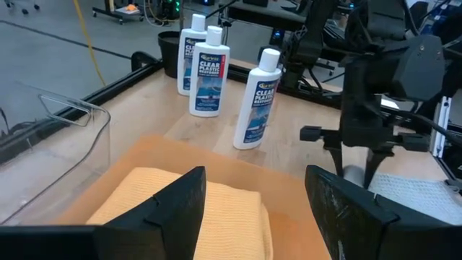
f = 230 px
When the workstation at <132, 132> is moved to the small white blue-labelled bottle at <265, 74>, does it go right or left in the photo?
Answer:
right
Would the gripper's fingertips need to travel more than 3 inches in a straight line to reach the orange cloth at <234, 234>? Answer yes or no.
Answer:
yes
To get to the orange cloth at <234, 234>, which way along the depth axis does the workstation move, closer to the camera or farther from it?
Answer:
closer
